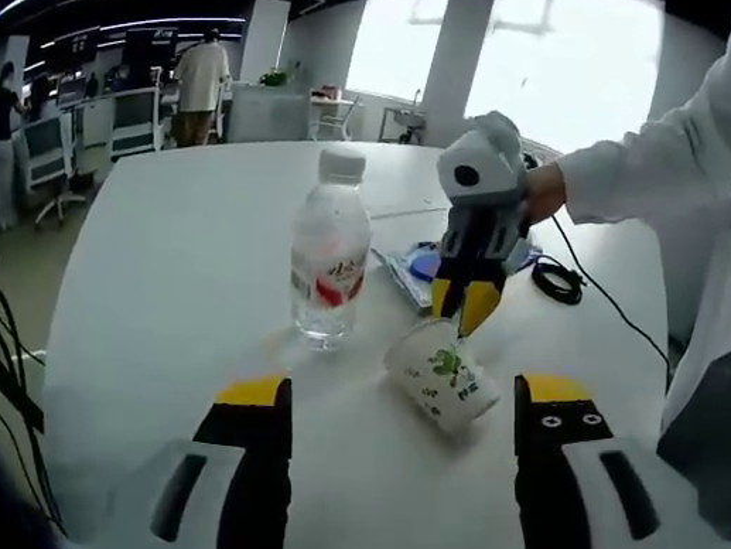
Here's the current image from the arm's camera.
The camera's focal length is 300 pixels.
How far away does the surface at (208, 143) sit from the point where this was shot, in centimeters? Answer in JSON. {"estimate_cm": 232.5}
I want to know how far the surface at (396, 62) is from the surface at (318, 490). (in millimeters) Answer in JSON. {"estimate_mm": 4204}
